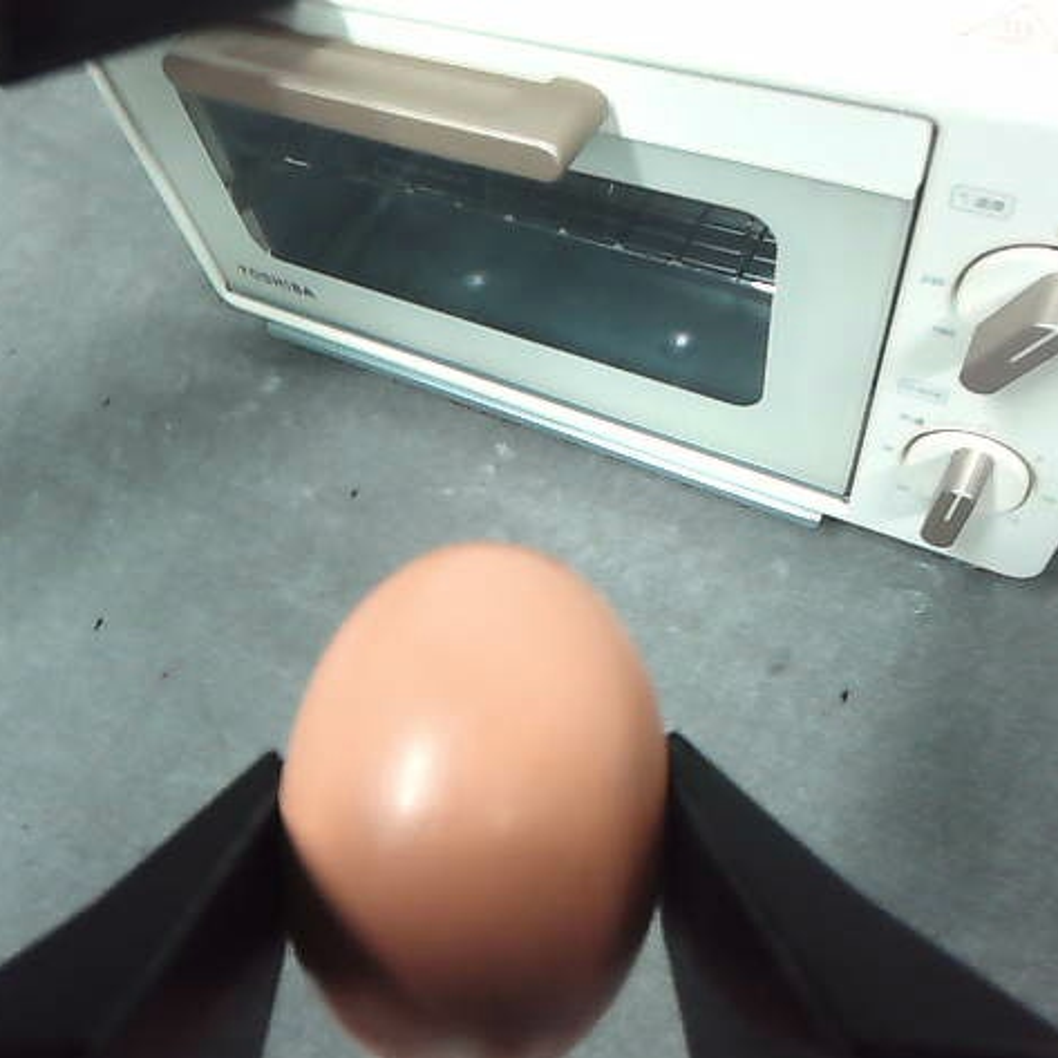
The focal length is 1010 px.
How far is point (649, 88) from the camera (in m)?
0.254
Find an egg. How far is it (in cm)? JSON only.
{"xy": [477, 772], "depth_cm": 9.6}
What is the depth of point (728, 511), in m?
0.407
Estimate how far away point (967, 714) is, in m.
0.349
